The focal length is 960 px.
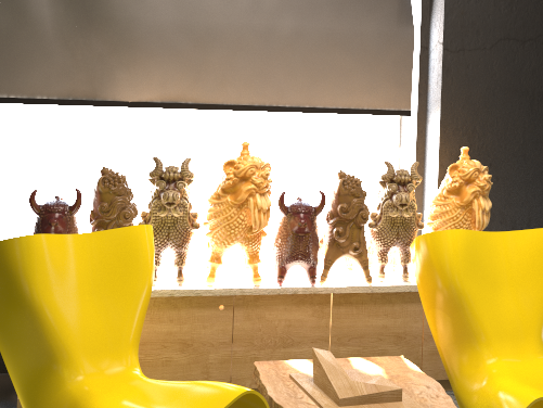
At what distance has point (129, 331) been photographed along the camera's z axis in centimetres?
366

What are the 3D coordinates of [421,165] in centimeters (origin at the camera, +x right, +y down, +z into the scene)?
(81, -21, 518)

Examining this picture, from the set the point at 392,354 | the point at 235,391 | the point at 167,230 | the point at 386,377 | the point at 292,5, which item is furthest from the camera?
the point at 292,5

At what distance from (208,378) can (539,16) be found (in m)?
2.50

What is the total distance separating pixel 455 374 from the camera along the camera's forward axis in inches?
154

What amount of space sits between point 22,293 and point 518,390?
1743 millimetres

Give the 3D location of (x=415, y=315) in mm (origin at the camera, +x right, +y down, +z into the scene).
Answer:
(685, 521, 4628)

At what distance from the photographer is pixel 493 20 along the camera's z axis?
4932 mm

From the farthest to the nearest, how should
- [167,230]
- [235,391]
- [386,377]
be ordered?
[167,230] > [386,377] > [235,391]

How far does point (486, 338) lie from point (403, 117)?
1.81m

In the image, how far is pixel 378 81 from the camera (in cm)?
508

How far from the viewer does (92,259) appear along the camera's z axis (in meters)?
3.66

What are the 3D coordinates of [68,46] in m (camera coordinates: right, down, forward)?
(-1.00, -0.78, 4.74)

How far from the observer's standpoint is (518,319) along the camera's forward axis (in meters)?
3.93

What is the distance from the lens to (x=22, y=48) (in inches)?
185

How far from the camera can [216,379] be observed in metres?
4.47

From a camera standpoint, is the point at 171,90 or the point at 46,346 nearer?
the point at 46,346

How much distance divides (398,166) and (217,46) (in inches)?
51.1

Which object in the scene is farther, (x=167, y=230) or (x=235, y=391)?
(x=167, y=230)

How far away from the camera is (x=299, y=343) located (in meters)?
4.53

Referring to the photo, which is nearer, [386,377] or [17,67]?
[386,377]

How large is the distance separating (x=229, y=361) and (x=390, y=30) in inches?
74.8

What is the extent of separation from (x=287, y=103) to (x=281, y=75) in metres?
0.15
